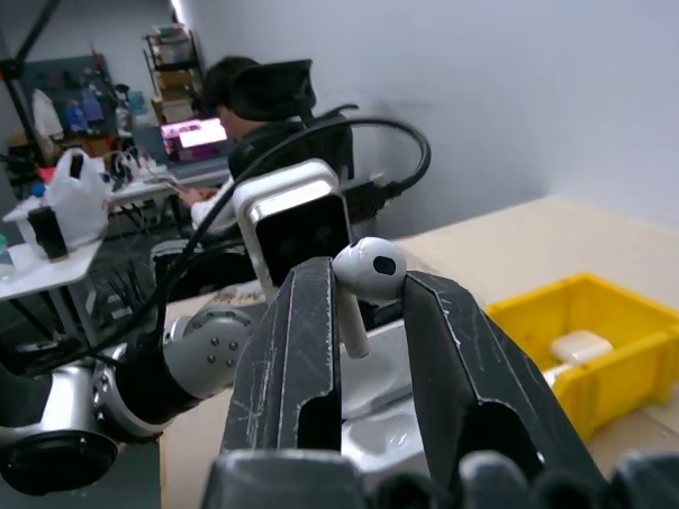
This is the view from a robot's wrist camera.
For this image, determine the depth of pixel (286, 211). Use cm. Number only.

19.0

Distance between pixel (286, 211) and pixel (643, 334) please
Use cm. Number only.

37.7

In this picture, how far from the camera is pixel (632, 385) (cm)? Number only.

33.4

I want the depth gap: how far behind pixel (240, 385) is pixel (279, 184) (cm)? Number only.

13.8

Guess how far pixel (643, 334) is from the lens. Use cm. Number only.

40.2

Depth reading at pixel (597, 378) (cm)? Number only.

31.0

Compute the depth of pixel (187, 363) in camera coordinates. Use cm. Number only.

27.5

